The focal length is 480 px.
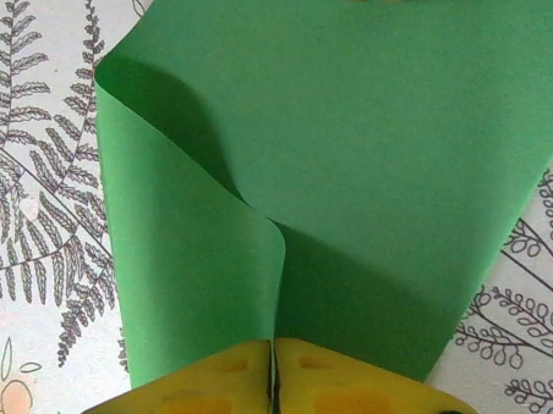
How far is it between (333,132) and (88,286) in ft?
0.228

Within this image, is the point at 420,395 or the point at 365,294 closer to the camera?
the point at 420,395

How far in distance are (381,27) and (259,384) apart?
7.1cm

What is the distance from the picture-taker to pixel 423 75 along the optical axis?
9.2 cm

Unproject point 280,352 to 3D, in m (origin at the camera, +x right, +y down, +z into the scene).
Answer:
(0.001, 0.025, 0.084)

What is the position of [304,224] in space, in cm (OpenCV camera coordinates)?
(0.6, 0.3, 10.0)

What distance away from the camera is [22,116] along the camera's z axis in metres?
0.131

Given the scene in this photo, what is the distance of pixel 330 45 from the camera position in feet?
0.328

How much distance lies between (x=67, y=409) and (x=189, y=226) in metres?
0.054

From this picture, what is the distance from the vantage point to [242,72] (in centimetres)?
10.8

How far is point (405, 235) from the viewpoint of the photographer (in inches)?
3.63

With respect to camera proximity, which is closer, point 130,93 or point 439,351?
point 439,351

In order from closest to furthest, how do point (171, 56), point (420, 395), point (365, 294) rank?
point (420, 395), point (365, 294), point (171, 56)

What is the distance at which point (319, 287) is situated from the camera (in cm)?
9.8

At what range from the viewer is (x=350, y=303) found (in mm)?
95

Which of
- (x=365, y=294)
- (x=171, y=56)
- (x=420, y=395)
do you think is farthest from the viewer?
(x=171, y=56)

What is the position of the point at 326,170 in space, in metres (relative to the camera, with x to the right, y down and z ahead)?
(0.010, -0.008, 0.099)

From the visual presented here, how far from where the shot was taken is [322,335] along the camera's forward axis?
0.097m

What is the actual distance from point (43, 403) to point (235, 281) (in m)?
0.059

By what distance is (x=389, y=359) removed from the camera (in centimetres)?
9.2

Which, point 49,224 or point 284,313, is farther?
point 49,224

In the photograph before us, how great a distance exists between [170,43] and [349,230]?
0.064 metres
